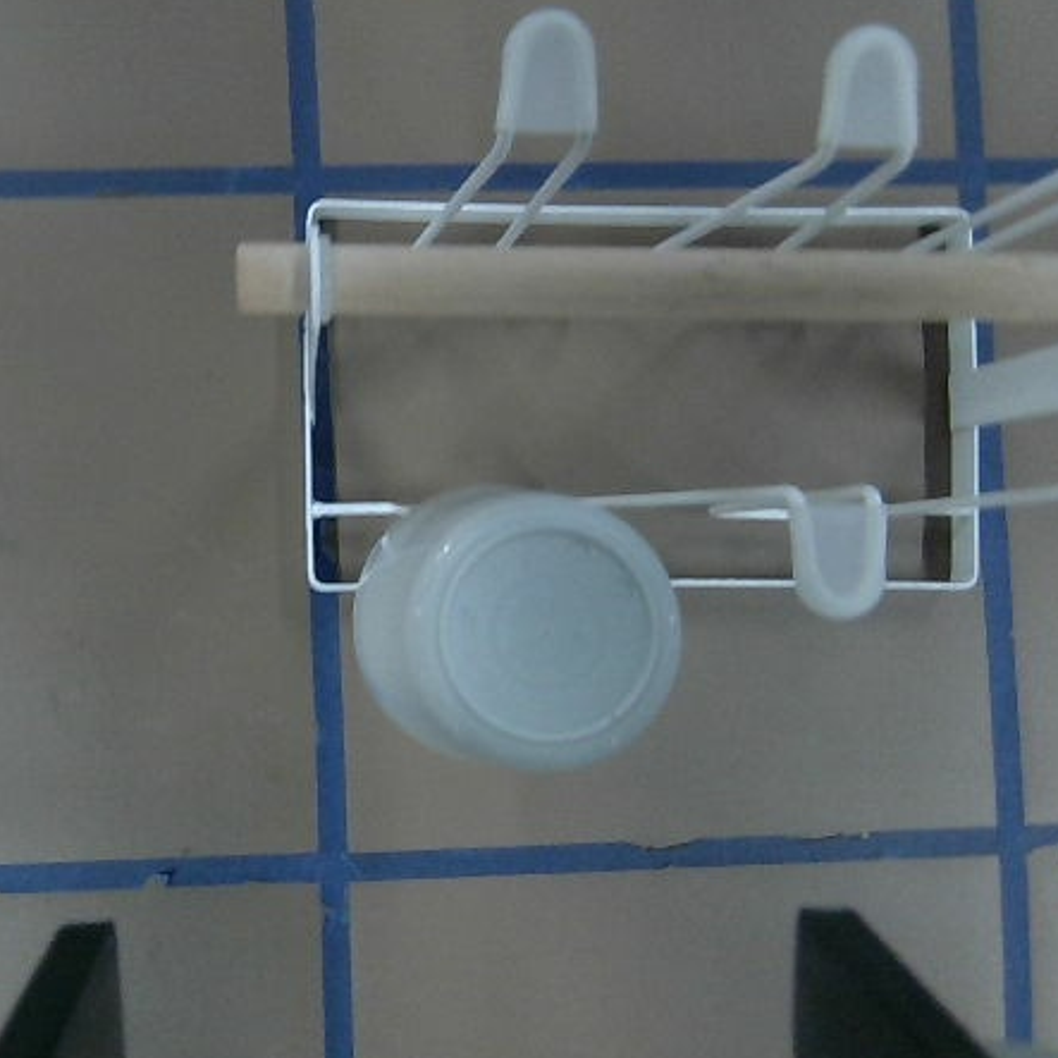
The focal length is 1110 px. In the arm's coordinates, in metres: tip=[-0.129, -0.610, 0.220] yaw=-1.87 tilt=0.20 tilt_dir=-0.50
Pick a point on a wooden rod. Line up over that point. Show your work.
Wooden rod: at (376, 278)
Spot straight below the gripper: (380, 764)
Error right in the image ≈ -0.007 m
Error up in the image ≈ 0.110 m
Image right, in the arm's axes = (cos(yaw), sin(yaw)) = (cos(-1.87), sin(-1.87)) = (-0.295, -0.956)
Image up, in the arm's axes = (-sin(yaw), cos(yaw)) = (0.956, -0.295)
Move = error right * image right + error up * image up = -0.007 * (-0.295, -0.956) + 0.110 * (0.956, -0.295) = (0.107, -0.026) m
Target = tip + move = (-0.129, -0.610) + (0.107, -0.026) = (-0.022, -0.636) m
Distance to move = sqrt(0.107^2 + (-0.026)^2) = 0.110 m
Lined up already (within 0.02 m)? 0.110 >= 0.02, so no
